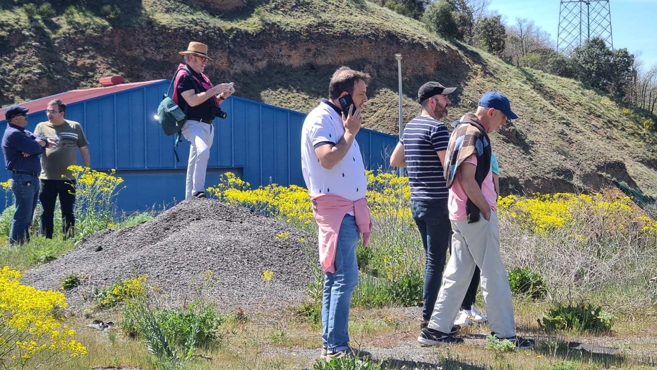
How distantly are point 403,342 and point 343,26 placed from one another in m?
33.1

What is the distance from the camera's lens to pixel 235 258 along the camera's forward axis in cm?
670

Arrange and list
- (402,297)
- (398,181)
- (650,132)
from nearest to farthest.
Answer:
(402,297), (398,181), (650,132)

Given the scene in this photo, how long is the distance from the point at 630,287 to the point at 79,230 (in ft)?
23.2

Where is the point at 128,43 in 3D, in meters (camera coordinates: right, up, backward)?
(-9.72, 6.87, -30.38)

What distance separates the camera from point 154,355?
399cm

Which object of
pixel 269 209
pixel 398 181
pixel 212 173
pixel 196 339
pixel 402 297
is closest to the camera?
pixel 196 339

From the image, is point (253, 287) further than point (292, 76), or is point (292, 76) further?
point (292, 76)

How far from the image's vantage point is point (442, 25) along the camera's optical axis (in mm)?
41594

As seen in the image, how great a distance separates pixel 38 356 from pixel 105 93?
52.1 feet

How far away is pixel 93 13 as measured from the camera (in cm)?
3094

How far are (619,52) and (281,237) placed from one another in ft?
143

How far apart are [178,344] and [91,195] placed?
4.98 metres

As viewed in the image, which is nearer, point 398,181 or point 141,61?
point 398,181

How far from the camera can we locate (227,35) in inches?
1318

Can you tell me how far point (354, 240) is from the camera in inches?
153

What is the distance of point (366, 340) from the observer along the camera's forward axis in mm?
4758

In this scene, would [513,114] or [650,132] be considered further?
[650,132]

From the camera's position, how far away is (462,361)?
4.07m

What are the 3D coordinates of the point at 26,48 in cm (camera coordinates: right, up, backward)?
(-1327, 601, -2745)

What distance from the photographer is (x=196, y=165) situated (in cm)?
773

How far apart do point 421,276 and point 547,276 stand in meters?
1.45

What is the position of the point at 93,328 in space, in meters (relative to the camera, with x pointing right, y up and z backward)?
(-1.92, -1.17, -5.10)
